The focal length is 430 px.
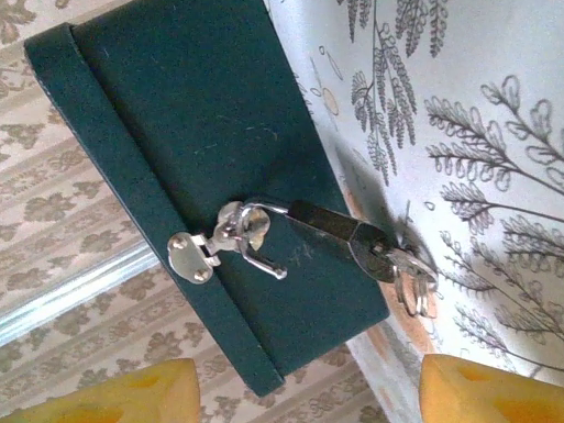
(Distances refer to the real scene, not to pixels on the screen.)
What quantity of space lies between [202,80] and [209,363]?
2.280ft

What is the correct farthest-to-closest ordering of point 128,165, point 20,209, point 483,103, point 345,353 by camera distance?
point 345,353 > point 20,209 > point 128,165 > point 483,103

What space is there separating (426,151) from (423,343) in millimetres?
110

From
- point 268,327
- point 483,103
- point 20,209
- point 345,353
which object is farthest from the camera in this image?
point 345,353

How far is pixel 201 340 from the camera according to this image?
776mm

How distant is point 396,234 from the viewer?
13.3 cm

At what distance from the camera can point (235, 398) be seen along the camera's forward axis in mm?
727

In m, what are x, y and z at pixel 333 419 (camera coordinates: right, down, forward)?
(0.084, 0.339, 0.690)

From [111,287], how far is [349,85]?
824 millimetres

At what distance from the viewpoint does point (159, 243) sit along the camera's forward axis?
15.4cm

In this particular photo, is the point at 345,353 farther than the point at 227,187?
Yes

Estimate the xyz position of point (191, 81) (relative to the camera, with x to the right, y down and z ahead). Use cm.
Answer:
(-2.9, -4.2, 14.2)

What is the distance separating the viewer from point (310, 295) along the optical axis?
0.597 feet

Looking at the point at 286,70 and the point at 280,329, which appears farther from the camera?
the point at 280,329

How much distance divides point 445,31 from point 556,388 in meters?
0.062

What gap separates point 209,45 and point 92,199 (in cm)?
60.1

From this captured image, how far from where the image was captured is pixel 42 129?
529 mm

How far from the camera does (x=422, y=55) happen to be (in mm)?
70

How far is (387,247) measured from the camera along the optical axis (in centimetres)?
12.3

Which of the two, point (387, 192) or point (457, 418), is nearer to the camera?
point (457, 418)

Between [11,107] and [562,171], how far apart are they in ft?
1.831

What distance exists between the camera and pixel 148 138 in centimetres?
14.4

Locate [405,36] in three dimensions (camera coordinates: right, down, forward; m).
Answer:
(0.021, -0.030, 0.072)
